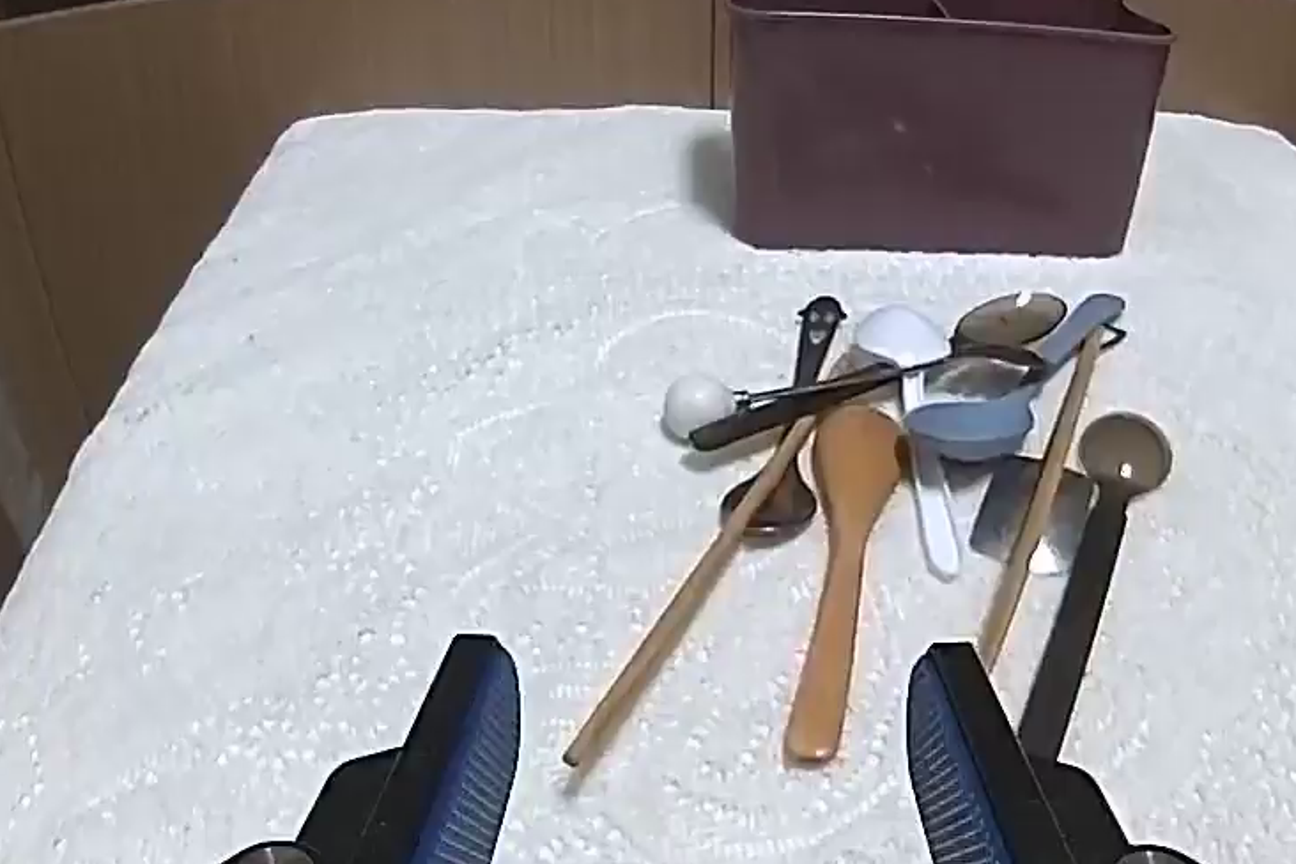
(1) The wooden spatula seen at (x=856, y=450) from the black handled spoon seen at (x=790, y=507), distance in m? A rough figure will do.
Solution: 0.03 meters
